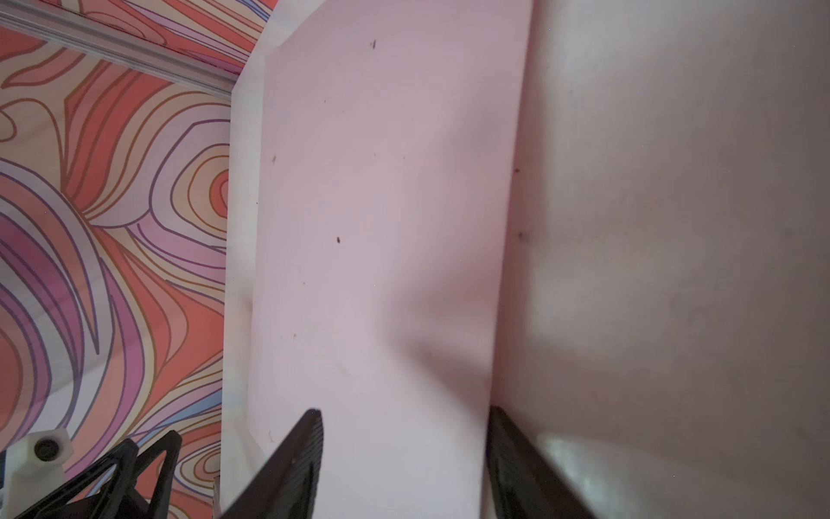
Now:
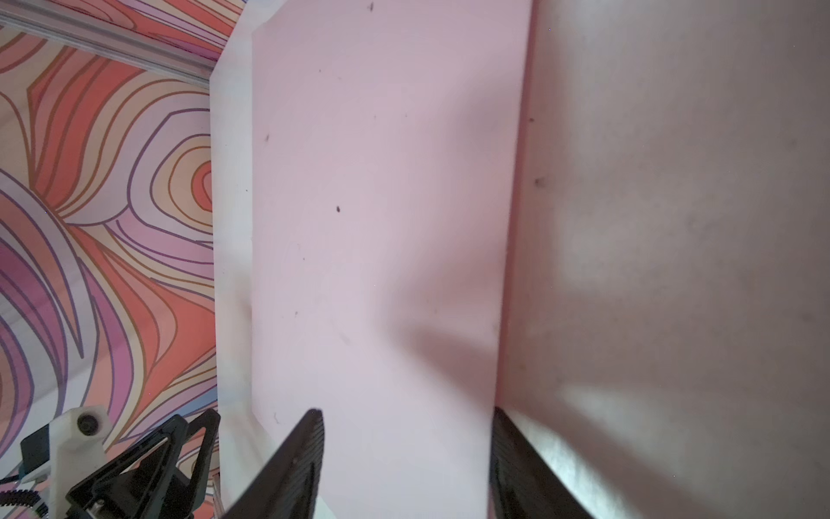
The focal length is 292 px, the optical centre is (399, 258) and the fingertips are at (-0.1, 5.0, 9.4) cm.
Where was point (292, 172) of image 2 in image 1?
[291, 193]
